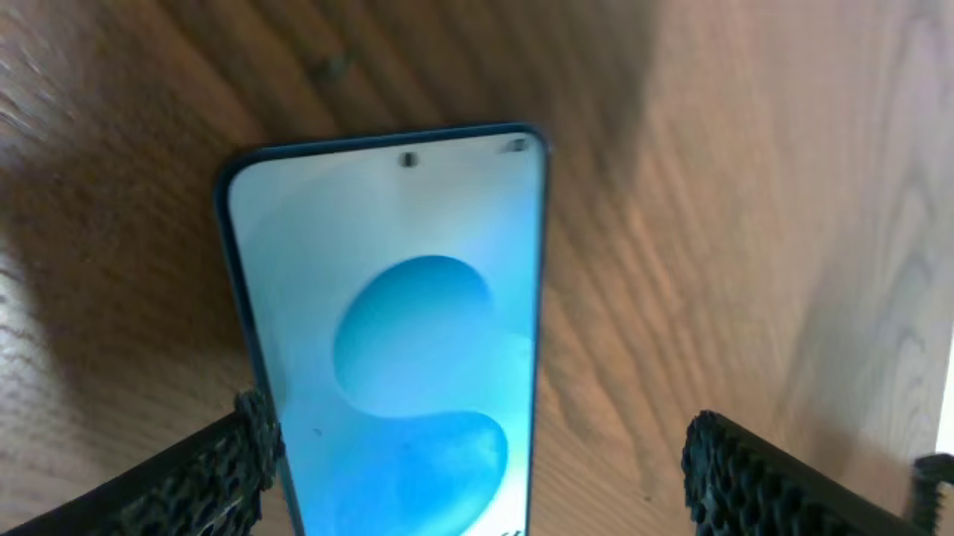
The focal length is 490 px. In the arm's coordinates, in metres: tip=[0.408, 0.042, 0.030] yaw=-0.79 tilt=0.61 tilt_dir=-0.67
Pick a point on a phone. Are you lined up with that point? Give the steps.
Phone: pixel (382, 228)
Where the gripper would land, going straight down: (402, 362)
Offset right in the image ≈ -0.003 m
Offset up in the image ≈ 0.035 m
Image right, in the arm's axes = (cos(yaw), sin(yaw)) = (cos(-0.79), sin(-0.79)) = (0.704, -0.710)
Image up, in the arm's axes = (-sin(yaw), cos(yaw)) = (0.710, 0.704)
Move = offset right * image right + offset up * image up = -0.003 * (0.704, -0.710) + 0.035 * (0.710, 0.704) = (0.023, 0.027) m
New position = tip + move = (0.408, 0.042) + (0.023, 0.027) = (0.431, 0.069) m
Distance to move = sqrt(0.023^2 + 0.027^2) = 0.035 m
Lined up (within 0.02 m)? 0.035 >= 0.02, so no
